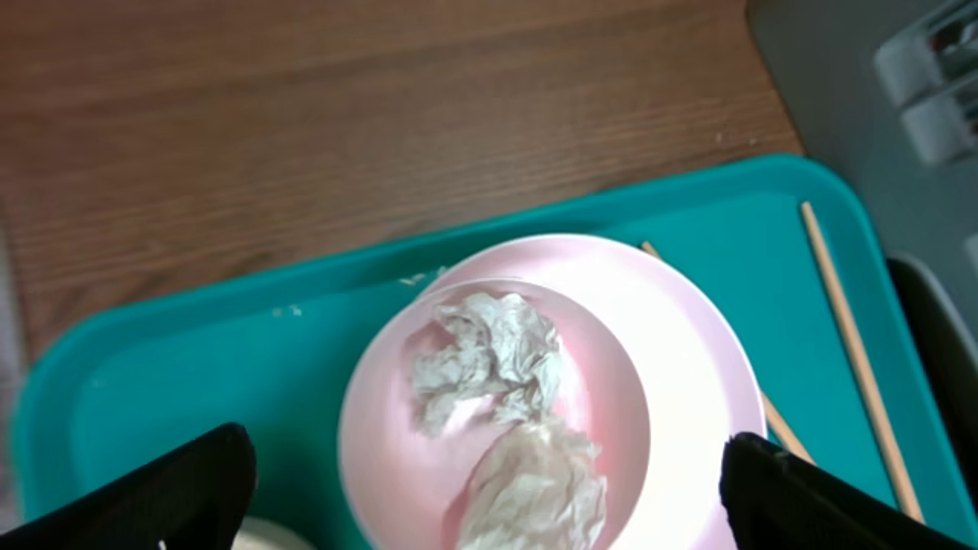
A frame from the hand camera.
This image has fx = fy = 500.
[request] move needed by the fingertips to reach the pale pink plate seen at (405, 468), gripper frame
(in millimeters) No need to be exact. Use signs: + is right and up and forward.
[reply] -36, -98, 86
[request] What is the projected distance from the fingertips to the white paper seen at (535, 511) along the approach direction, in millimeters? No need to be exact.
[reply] 63
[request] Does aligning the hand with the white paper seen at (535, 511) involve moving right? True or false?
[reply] True
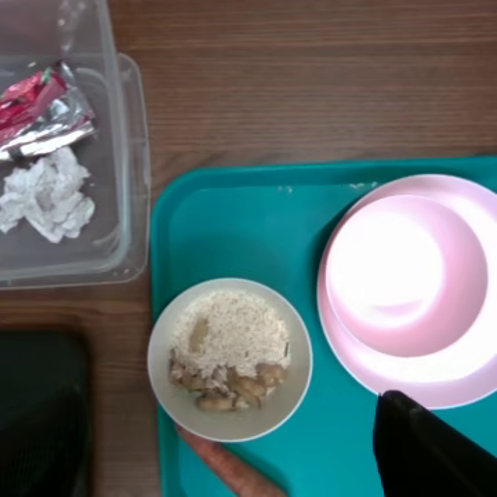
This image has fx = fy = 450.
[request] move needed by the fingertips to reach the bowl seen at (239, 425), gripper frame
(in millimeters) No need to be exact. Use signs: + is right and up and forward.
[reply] 5, -196, 174
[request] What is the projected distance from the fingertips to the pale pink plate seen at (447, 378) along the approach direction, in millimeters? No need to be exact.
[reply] 213
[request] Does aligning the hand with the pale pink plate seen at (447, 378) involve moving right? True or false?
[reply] True
